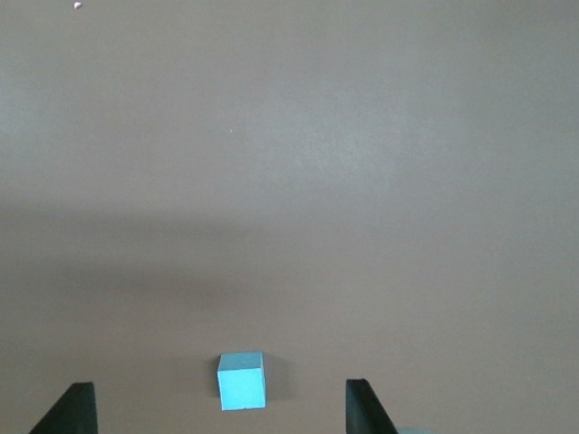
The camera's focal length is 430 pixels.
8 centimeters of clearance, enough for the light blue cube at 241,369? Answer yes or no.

yes

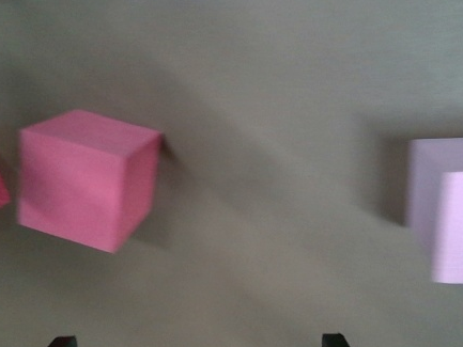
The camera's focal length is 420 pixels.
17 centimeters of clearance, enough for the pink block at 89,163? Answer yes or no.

yes

